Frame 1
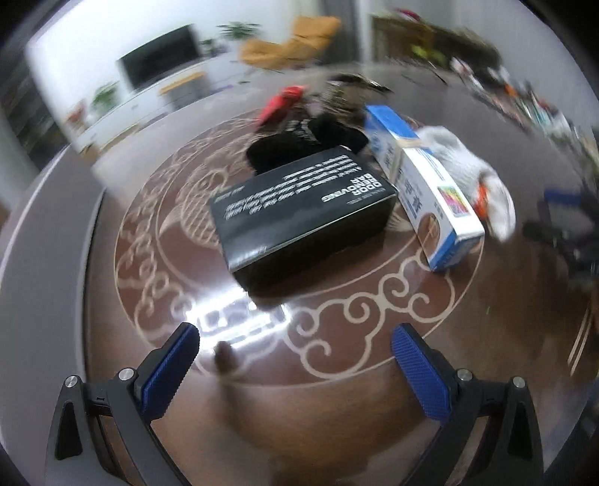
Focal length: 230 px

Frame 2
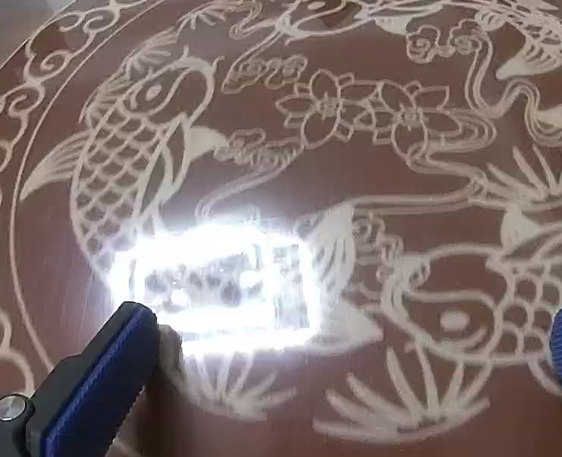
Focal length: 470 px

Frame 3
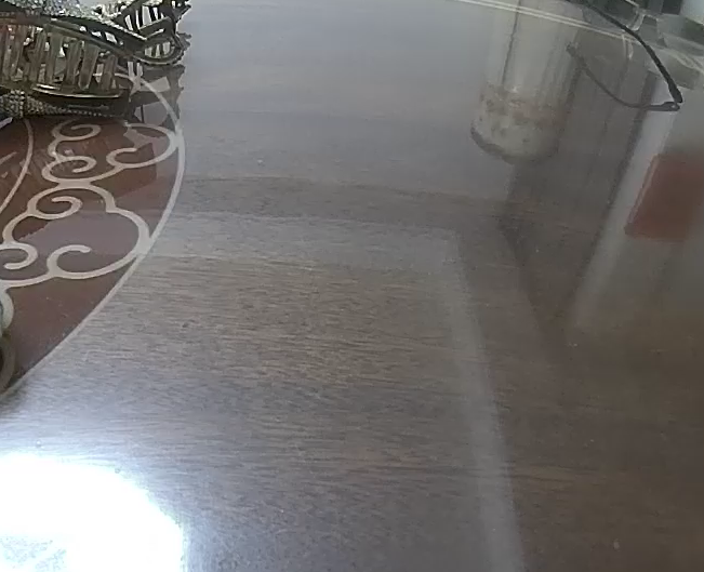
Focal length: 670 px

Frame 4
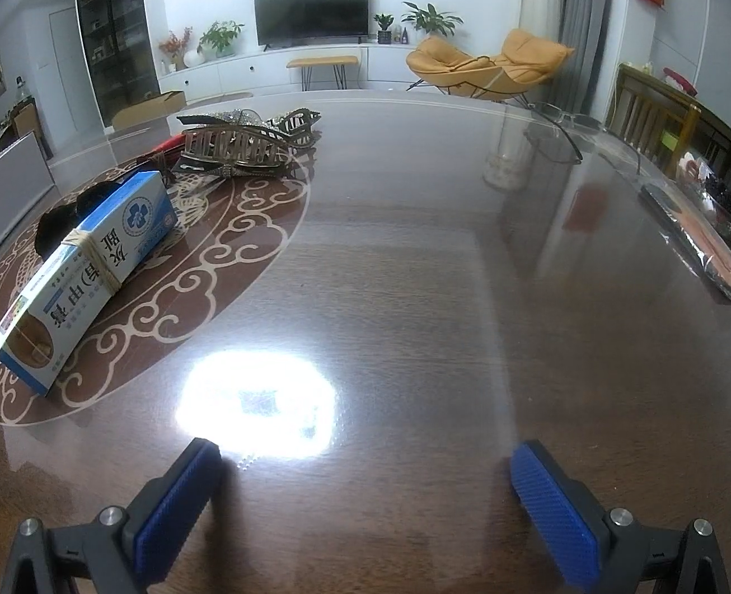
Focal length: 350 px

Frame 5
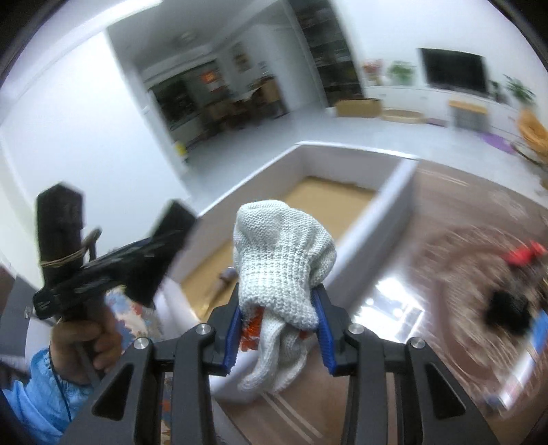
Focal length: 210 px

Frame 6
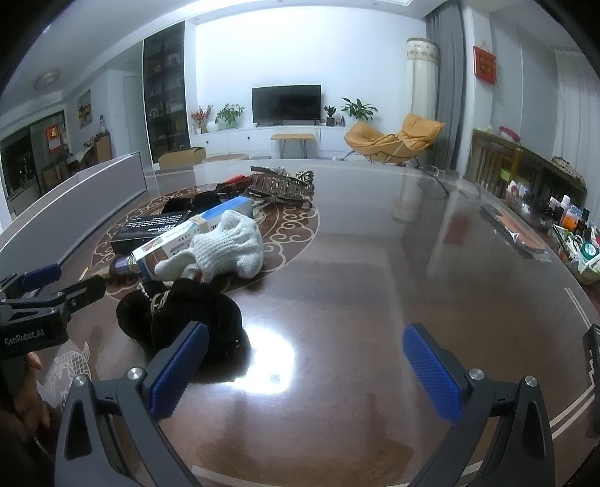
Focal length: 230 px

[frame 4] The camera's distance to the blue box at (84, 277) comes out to 136 mm.
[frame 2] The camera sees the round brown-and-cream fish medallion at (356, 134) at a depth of 153 mm.
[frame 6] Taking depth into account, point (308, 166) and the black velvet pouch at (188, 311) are 480 mm apart.
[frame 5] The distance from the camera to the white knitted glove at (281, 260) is 96 mm.
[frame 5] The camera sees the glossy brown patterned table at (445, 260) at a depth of 249 mm.
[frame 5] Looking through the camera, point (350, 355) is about 63 mm away.
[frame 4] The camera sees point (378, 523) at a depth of 90 mm.
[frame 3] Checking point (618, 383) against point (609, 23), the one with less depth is point (618, 383).
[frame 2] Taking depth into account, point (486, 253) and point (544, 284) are 20 mm apart.
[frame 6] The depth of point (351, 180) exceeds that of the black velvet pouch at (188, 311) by 312 mm.
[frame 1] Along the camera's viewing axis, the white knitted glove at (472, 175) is 122 mm out.
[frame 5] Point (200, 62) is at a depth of 3400 mm.
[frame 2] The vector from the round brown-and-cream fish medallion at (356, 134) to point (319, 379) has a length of 80 mm.
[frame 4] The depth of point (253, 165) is 237 mm.
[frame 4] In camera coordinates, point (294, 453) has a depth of 107 mm.
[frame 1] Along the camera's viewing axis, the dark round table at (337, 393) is 112 mm out.
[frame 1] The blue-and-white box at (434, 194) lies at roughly 116 mm from the camera.
